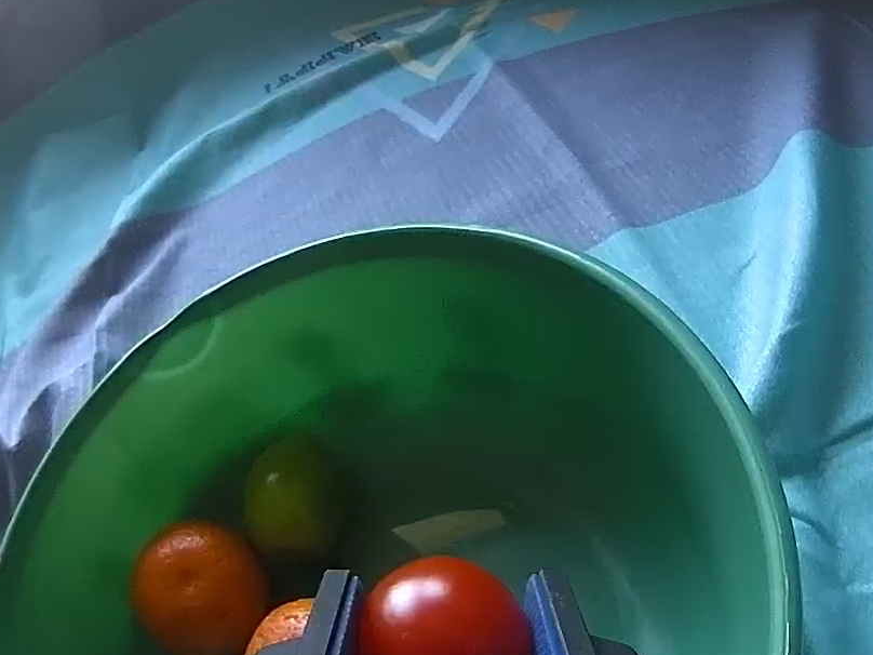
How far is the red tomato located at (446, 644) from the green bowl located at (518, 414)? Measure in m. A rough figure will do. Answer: ~0.11 meters.
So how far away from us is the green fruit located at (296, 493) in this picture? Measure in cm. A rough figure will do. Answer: ~20 centimeters.
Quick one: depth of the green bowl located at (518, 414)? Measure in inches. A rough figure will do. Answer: ~8 inches.
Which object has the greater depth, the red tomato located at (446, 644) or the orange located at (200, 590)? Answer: The orange.
